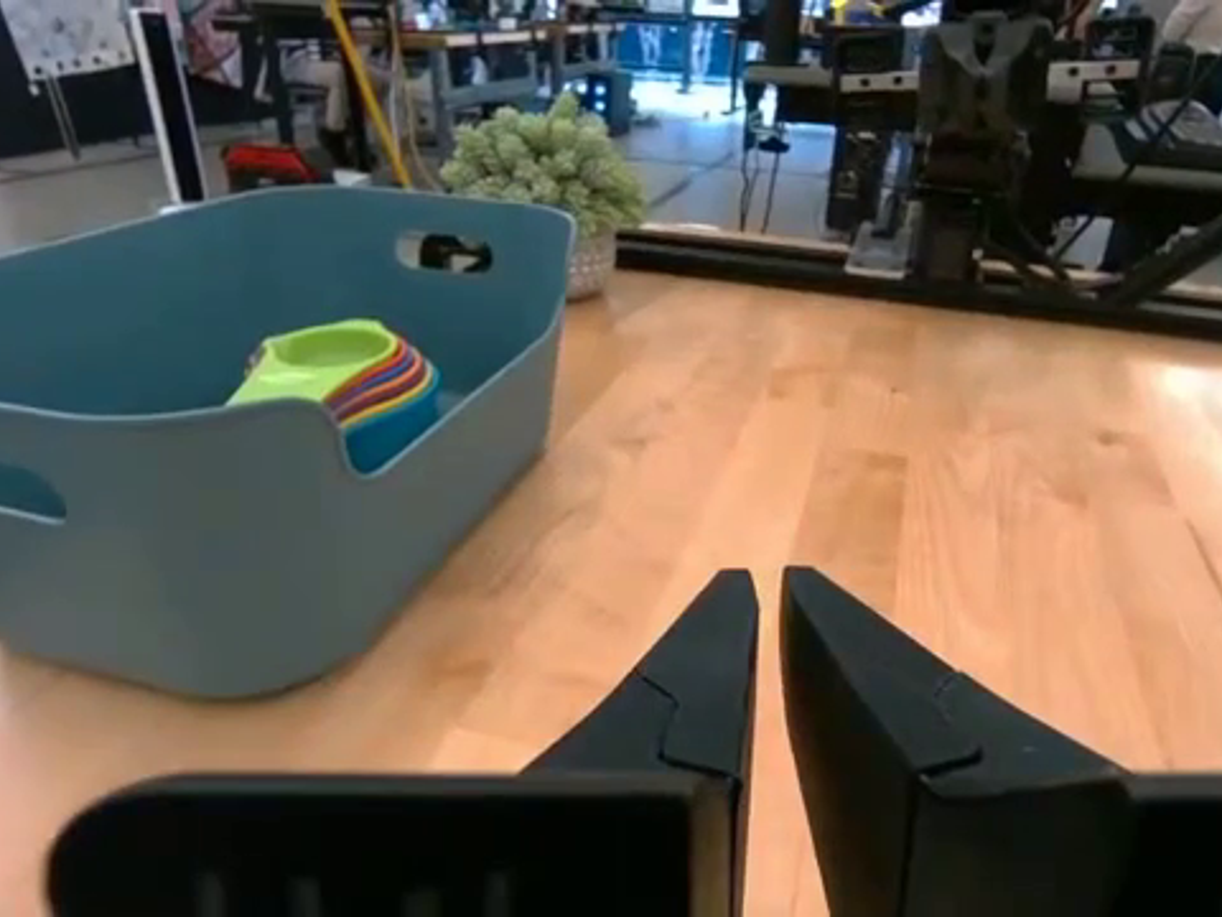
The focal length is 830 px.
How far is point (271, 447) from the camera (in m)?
0.229
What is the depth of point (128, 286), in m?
0.365
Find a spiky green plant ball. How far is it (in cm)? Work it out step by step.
Pixel: (530, 156)
Edges: (466, 127), (640, 186)
Span in the image = sqrt((640 - 466)^2 + (186 - 127)^2) = 184 px
Real span ≈ 13.4 cm
Depth = focal length * real span / span in the image = 830 * 13.4 / 184 = 60.4 cm
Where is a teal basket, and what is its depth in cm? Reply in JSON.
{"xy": [159, 533], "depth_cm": 22.9}
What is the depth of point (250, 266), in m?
0.434
